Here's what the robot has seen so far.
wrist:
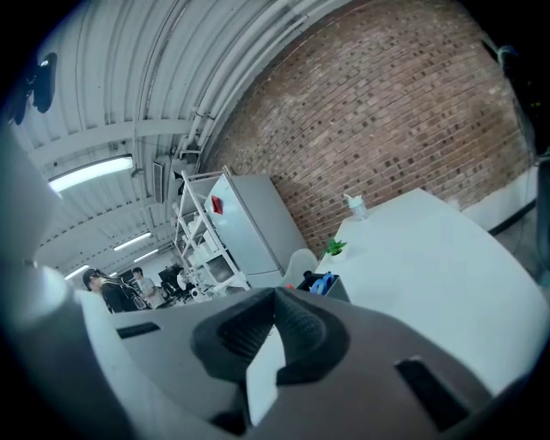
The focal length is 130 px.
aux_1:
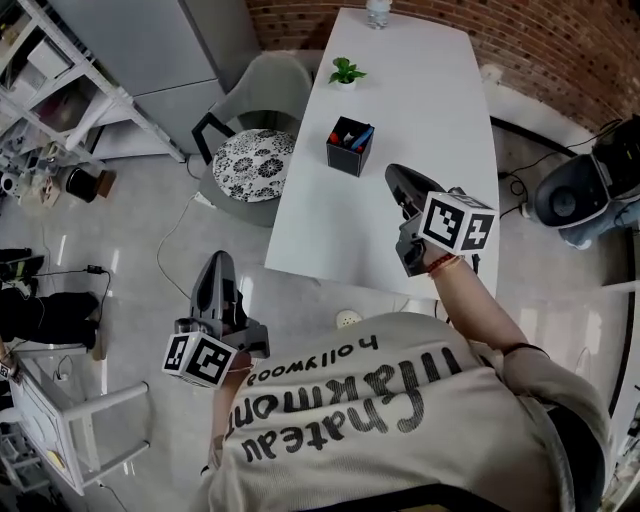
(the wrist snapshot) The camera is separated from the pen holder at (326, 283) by 0.8 ft.
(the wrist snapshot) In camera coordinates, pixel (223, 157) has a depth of 5.7 ft.
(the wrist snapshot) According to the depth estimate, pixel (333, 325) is 0.2 ft from the camera.
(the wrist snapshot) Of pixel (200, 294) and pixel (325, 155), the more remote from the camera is pixel (200, 294).
